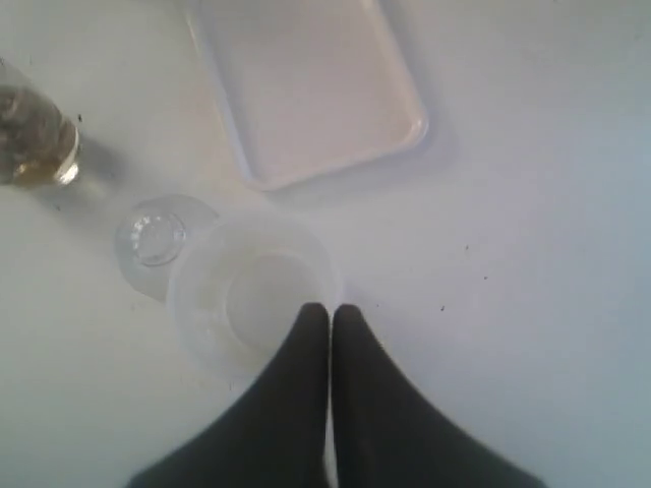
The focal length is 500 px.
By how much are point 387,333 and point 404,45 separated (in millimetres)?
263

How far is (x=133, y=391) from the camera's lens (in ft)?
1.308

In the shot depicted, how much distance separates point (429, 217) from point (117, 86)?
305mm

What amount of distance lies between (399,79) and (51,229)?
328 millimetres

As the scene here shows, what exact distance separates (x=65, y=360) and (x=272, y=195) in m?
0.212

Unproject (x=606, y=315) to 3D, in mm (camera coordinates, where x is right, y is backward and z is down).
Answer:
(227, -408, 75)

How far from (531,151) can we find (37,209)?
430mm

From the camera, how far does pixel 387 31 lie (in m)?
0.452

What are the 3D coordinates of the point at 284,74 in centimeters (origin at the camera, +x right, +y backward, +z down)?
(-3.7, -46.1, -13.5)

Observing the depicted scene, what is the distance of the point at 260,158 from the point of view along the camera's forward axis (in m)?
0.441

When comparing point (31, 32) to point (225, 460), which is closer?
point (225, 460)

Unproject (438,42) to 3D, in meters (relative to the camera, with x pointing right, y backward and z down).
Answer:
(0.106, -0.468, -0.167)

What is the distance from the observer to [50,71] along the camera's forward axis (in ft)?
1.534

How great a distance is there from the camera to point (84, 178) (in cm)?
44.1

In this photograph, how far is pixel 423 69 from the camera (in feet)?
1.512

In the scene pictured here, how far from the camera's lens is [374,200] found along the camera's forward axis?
43.3 cm

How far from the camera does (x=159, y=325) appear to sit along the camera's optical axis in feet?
1.346

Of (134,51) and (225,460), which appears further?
(134,51)

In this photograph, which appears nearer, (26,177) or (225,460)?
(225,460)

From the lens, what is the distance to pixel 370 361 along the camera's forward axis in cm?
8.8

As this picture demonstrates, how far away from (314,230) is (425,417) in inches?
14.08
